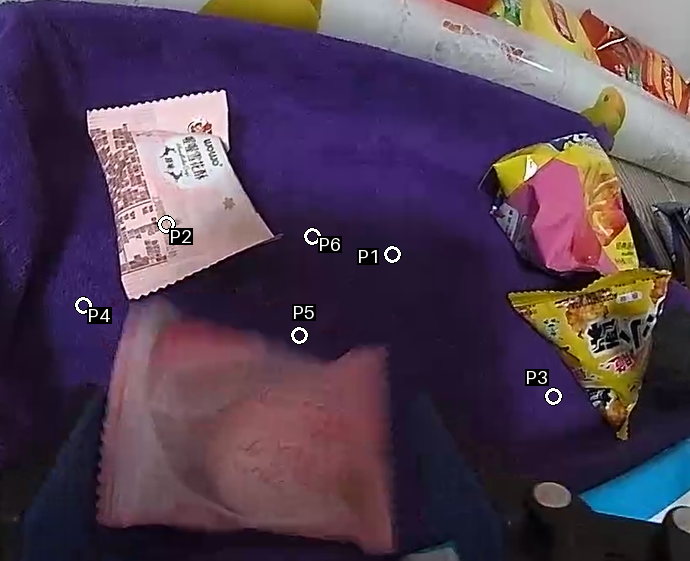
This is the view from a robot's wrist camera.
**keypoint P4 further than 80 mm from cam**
yes

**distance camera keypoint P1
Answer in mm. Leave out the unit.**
211

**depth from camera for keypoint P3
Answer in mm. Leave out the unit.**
210

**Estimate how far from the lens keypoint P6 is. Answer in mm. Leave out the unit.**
197

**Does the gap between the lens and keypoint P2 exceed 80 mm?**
yes

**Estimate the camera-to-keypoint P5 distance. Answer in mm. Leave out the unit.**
172

